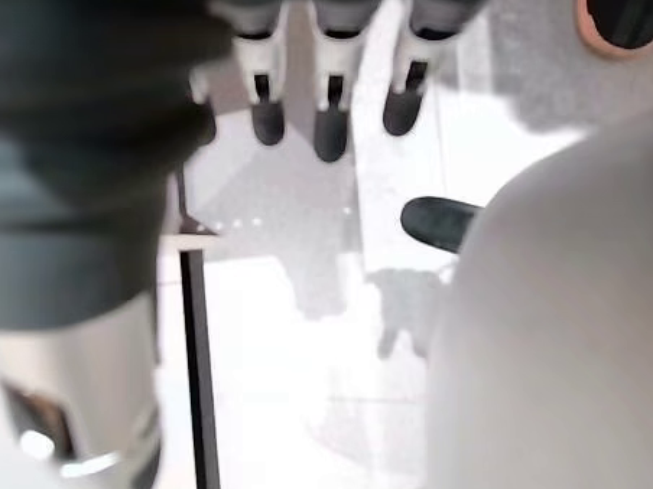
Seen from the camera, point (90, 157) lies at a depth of 2.2 inches.
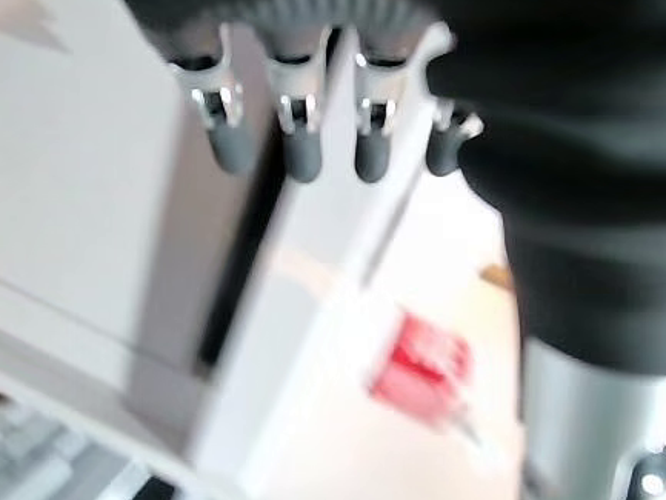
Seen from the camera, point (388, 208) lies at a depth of 9.2 inches.
